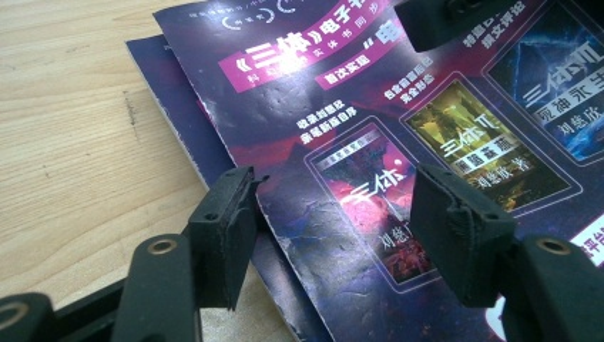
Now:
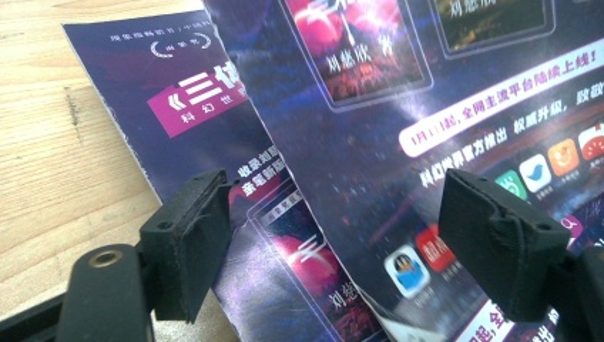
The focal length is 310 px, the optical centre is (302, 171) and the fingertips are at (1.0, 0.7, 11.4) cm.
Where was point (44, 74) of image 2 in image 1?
[107, 81]
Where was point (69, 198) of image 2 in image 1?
[129, 190]
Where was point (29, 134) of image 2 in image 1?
[95, 134]
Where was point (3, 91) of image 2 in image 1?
[74, 97]
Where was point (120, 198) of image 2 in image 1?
[173, 190]
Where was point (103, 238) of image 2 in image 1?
[159, 226]
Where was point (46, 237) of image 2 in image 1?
[111, 224]
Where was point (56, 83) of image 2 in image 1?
[116, 88]
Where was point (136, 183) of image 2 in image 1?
[186, 176]
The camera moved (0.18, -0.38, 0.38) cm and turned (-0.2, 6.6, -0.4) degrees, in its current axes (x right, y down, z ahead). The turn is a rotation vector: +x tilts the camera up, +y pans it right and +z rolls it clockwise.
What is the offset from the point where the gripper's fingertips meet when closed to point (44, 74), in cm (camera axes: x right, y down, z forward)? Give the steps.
Same point in image 1: (107, 81)
Lens distortion: small
With the camera's turn undone = (107, 81) rotated by (0.2, -6.6, 0.4) degrees = (53, 70)
Parallax in x = 53 - 44 = 9 px, too small to triangulate
Depth ~ 16.6 cm
Right of the camera ~ -14.0 cm
Down from the camera ~ -5.2 cm
Offset = (right, down, depth) - fingertips = (-14.0, -5.2, 16.6) - (1.0, 0.7, 11.4) = (-15.0, -5.9, 5.2) cm
Between the fingers? no
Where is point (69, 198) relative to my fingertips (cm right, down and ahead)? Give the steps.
Same point in image 1: (129, 190)
Lens distortion: small
With the camera's turn undone = (129, 190) rotated by (0.2, -6.6, 0.4) degrees = (79, 189)
Parallax in x = 79 - 69 = 10 px
Pixels from centre = 79 - 302 = -223 px
Depth = (focal length * move right - pixels from centre * move ahead) / parallax = (310 * 0.18 - (-223) * 0.38) / 10 = (55.8 - (-84.74)) / 10 = 140.54 / 10 = 14.1 cm
Right of the camera ~ -10.8 cm
Down from the camera ~ 1.3 cm
Offset = (right, down, depth) - fingertips = (-10.8, 1.3, 14.1) - (1.0, 0.7, 11.4) = (-11.8, 0.6, 2.7) cm
Between the fingers? no
